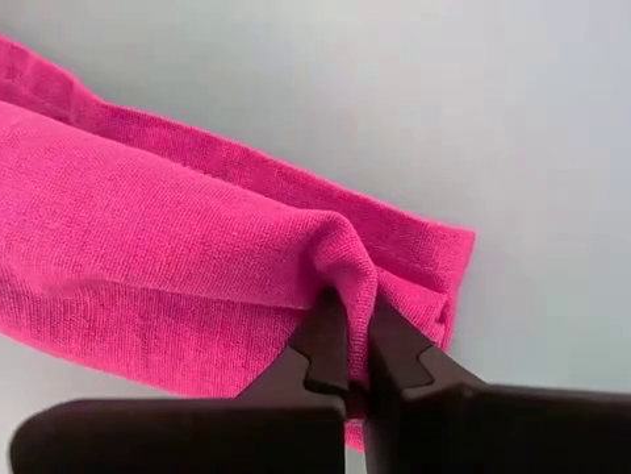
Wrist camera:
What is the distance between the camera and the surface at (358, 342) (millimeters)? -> Around 83 mm
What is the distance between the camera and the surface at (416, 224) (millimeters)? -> Around 139 mm
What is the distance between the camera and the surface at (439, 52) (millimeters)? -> Around 143 mm
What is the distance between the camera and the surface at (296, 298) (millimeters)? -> Around 115 mm
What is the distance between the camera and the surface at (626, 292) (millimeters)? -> Around 135 mm
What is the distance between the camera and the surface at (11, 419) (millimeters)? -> Around 166 mm
